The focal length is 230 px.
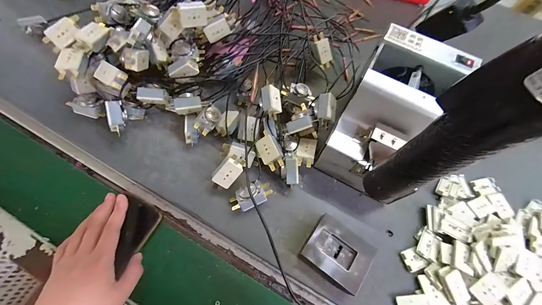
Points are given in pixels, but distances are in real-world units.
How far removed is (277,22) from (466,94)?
1.183ft

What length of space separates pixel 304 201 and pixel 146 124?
0.29 metres

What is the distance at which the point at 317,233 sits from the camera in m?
0.31

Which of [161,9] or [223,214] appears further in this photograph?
[161,9]

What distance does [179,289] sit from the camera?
324mm

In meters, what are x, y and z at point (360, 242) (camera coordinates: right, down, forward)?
(0.118, 0.119, 0.307)

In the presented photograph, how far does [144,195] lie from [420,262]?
1.357 ft

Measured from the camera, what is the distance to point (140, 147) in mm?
369

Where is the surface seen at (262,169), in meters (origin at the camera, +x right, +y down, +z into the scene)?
(-0.012, 0.026, 0.353)

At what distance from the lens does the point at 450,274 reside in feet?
0.99

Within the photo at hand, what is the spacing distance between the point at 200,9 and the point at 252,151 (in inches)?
8.70

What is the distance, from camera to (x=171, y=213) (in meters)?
0.36

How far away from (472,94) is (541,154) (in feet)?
1.51

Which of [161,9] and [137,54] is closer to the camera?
[137,54]

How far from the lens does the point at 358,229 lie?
34.4cm

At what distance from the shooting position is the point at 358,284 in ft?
0.95

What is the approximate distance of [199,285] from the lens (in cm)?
32.7

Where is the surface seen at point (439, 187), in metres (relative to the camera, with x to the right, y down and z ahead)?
(0.264, 0.054, 0.368)

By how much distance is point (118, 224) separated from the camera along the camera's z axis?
0.30 metres

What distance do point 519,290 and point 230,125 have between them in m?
0.44

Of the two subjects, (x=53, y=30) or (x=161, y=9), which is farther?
(x=161, y=9)
